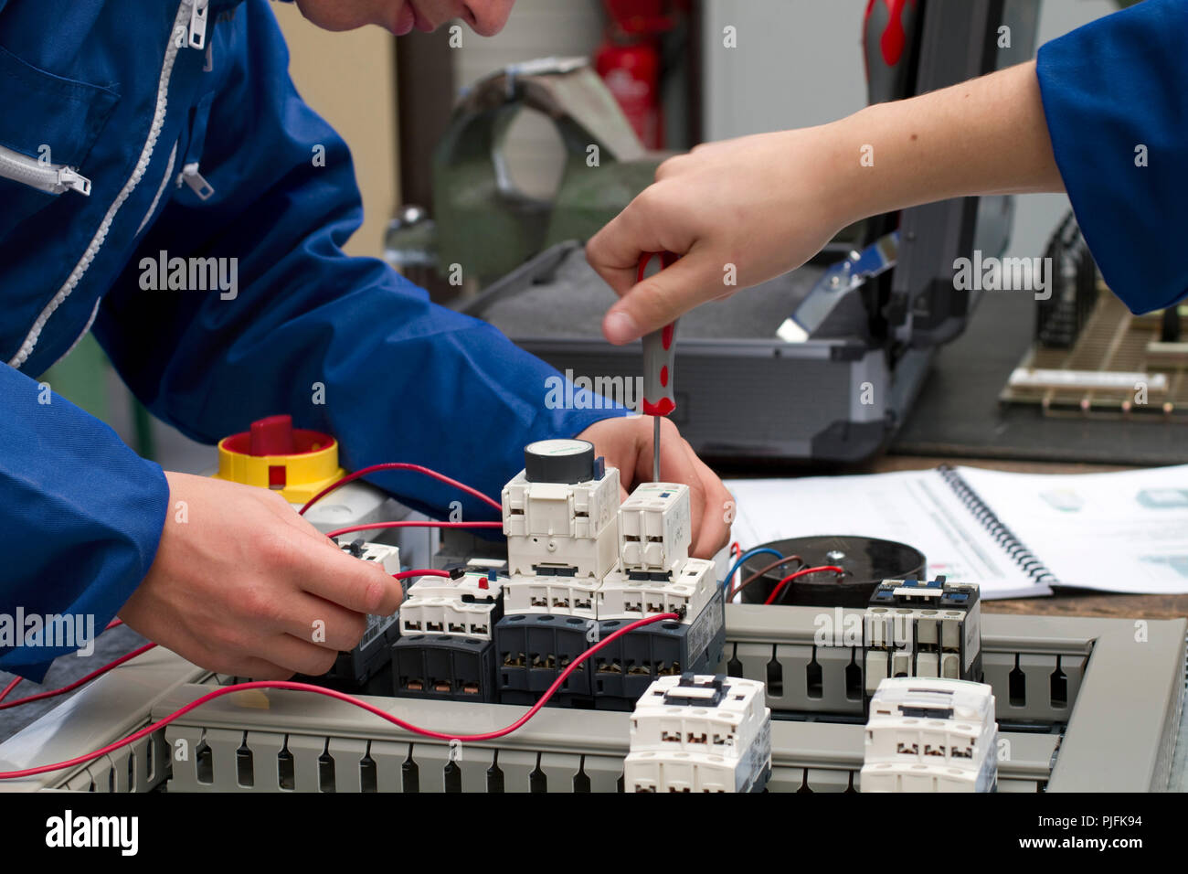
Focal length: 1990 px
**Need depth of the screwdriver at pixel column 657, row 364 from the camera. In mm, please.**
1306

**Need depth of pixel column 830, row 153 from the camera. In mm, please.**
1257

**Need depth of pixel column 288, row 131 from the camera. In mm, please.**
1652

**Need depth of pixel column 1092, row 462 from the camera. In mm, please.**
1891

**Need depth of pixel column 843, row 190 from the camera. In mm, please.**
1261

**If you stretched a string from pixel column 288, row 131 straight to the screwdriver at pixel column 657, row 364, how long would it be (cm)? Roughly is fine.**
50

